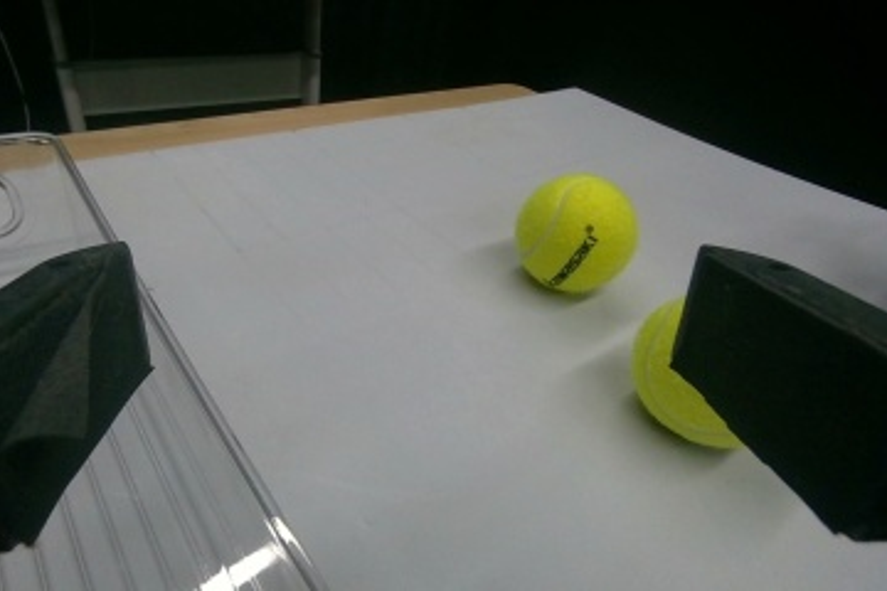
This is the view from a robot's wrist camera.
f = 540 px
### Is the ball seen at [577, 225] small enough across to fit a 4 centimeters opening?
no

